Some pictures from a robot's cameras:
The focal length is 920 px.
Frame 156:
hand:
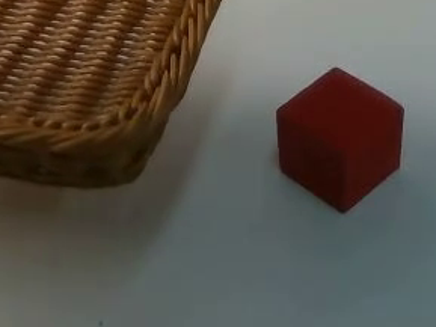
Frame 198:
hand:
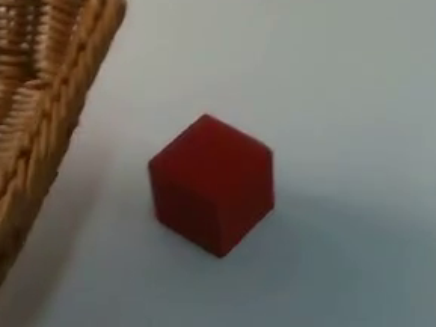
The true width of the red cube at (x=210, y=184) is 7.2 cm.
